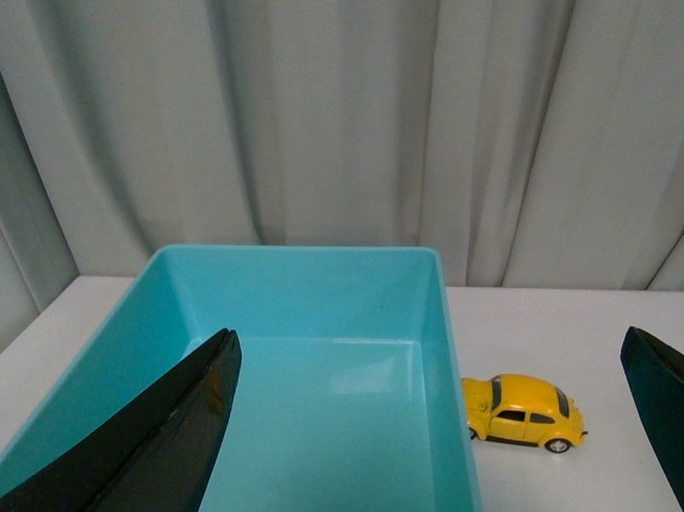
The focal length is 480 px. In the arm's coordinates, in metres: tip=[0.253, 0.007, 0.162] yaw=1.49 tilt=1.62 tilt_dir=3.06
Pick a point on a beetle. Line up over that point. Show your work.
Beetle: at (524, 413)
Where the gripper would land: below the picture
Gap right in the picture ≈ 0.102 m
Gap up in the picture ≈ 0.163 m
Picture right, in the arm's axes = (cos(yaw), sin(yaw)) = (cos(1.49), sin(1.49)) = (0.081, 0.997)
Picture up, in the arm's axes = (-sin(yaw), cos(yaw)) = (-0.997, 0.081)
Move = gap right × picture right + gap up × picture up = 0.102 × (0.081, 0.997) + 0.163 × (-0.997, 0.081) = (-0.154, 0.115) m
Goal = tip + move = (0.253, 0.007) + (-0.154, 0.115) = (0.099, 0.122) m
Distance to move = √((-0.154)² + 0.115²) = 0.192 m
Lined up to begin with (within 0.02 m)? 0.192 ≥ 0.02, so no
